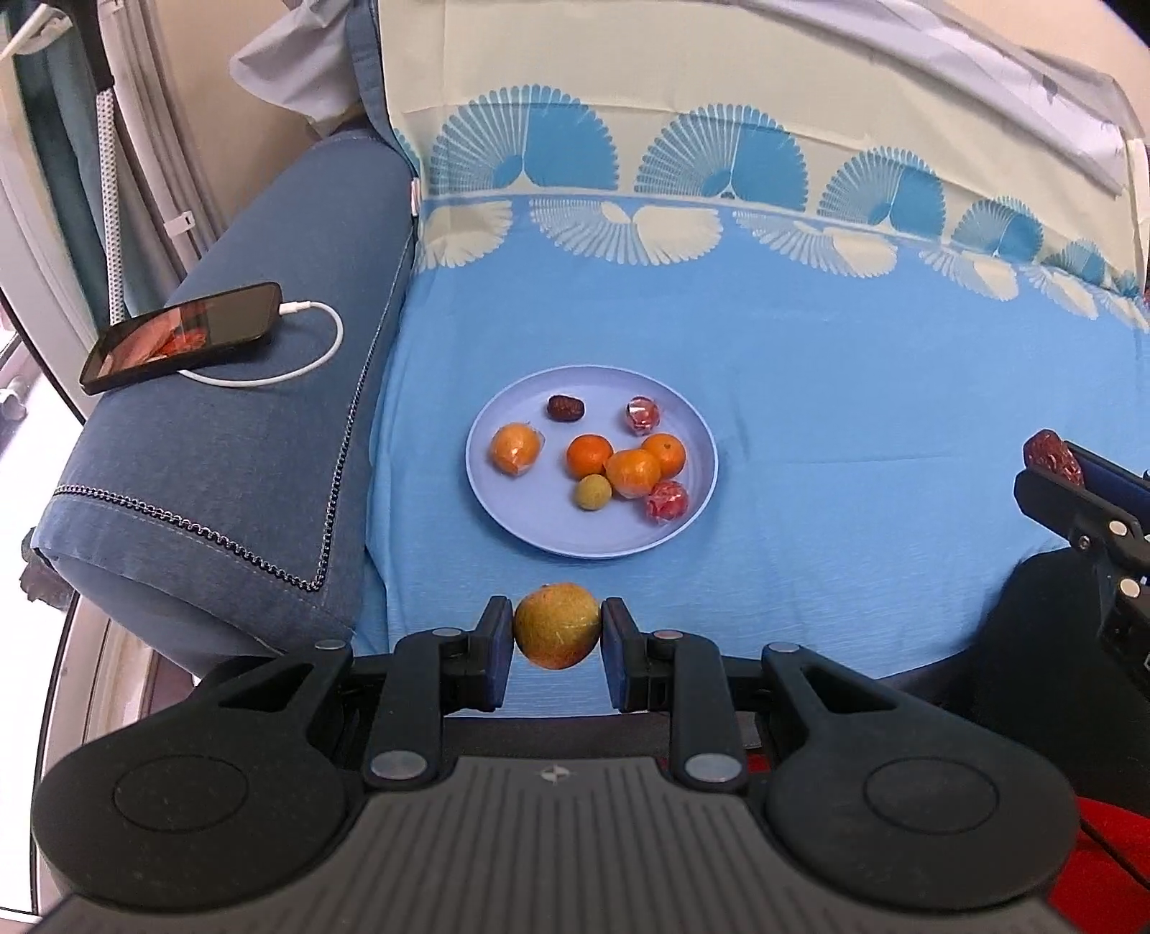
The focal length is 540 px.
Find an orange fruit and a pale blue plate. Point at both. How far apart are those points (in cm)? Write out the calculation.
Orange fruit: at (632, 471), depth ≈ 39.0 cm
Pale blue plate: at (532, 504), depth ≈ 41.3 cm
Gap in the image plane ≈ 7.8 cm
Depth gap = 41.3 - 39.0 = 2.3 cm
Straight-line distance = √(gap in the image plane² + depth gap²) = √(7.8² + 2.3²) = 8.1 cm
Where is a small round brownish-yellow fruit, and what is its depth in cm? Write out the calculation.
Position in the image: (557, 621)
Edge pixels: (552, 584), (561, 668)
Span in pixels = √((561 - 552)² + (668 - 584)²) = 84 px
Real span ≈ 2.2 cm
Distance = focal length · real span / span in pixels = 540 · 2.2 / 84 = 14.1 cm
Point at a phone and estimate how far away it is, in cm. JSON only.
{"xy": [198, 332], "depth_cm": 30.0}
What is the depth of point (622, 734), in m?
0.315
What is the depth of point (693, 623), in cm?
35.4
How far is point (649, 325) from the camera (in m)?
0.561
